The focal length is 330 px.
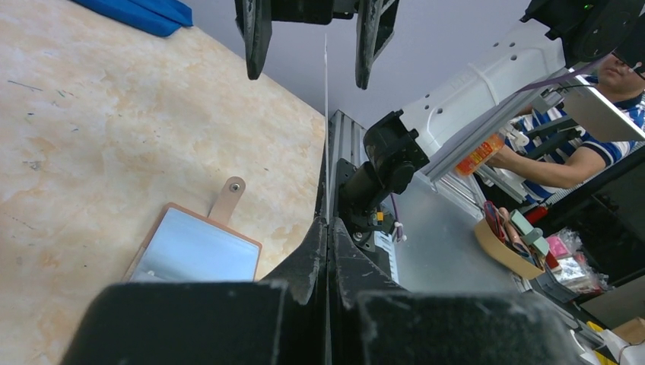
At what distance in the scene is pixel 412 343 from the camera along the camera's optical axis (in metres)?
0.030

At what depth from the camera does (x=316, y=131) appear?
636mm

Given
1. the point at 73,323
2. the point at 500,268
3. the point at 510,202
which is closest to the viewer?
the point at 73,323

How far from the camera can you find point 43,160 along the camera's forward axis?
272 millimetres

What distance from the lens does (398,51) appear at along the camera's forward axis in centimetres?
69.7

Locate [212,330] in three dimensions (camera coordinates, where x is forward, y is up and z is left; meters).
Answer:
(0.030, -0.014, 0.011)

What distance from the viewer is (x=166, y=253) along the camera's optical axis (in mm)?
275

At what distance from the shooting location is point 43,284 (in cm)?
21.8

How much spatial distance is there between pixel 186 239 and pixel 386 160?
0.859ft

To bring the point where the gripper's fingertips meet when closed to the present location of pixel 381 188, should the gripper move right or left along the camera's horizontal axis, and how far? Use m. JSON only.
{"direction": "right", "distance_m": 0.077}

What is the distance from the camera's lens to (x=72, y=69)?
0.358m

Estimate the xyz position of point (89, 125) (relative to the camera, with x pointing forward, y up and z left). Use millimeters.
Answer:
(324, 56, 238)

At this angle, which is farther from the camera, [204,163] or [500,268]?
[500,268]

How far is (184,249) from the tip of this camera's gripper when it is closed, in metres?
0.191

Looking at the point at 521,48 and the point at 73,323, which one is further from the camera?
the point at 521,48

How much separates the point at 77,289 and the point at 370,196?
358mm

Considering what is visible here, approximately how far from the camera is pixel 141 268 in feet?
0.833

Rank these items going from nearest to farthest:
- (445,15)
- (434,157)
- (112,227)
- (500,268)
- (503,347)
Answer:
(503,347)
(112,227)
(445,15)
(500,268)
(434,157)

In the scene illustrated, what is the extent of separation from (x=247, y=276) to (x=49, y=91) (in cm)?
26.7

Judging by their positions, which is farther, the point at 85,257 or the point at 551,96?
the point at 551,96

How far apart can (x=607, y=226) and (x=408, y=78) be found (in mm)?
4644

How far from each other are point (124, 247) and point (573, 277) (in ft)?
13.848

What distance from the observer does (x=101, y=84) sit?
1.213ft

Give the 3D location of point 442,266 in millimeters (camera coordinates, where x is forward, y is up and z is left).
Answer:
(572, -147, -200)

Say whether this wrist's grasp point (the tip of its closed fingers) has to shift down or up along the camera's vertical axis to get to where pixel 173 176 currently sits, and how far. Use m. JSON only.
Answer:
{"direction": "up", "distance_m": 0.026}

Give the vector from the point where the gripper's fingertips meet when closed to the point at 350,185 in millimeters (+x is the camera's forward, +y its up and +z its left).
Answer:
(359, 15, -34)

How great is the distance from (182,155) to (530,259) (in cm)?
73.4
